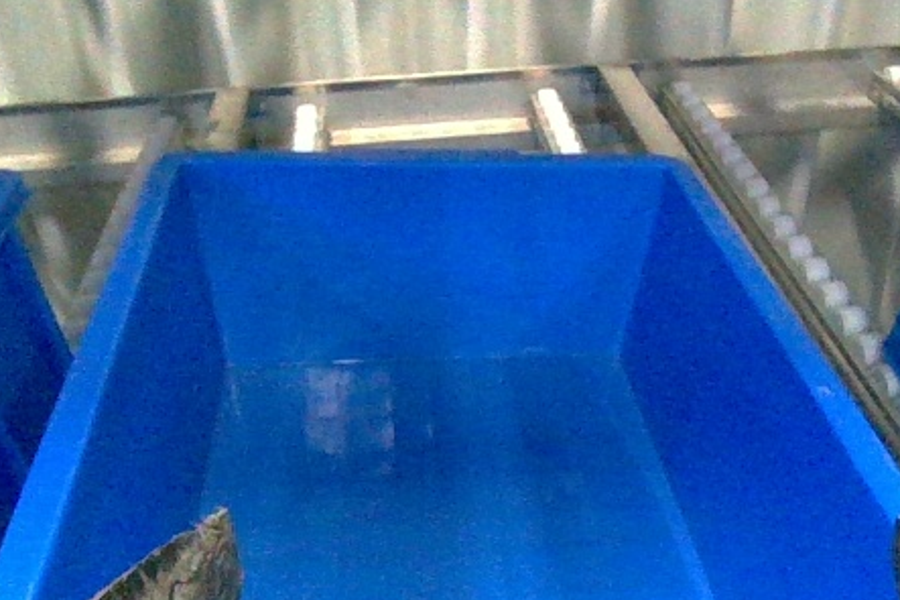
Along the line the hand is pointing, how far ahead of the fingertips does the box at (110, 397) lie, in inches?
9.6 in
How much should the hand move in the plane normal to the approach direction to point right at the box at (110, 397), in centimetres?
left: 18.9 cm, then down: 13.3 cm
